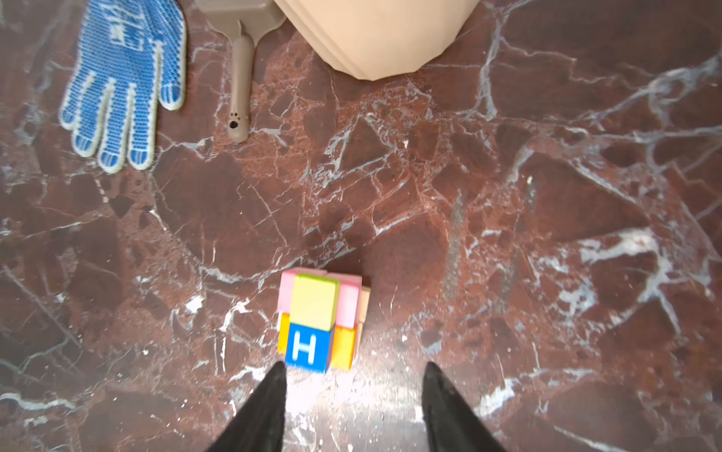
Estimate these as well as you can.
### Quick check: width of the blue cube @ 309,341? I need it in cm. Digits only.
3.1

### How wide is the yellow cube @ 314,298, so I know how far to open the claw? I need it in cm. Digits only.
3.2

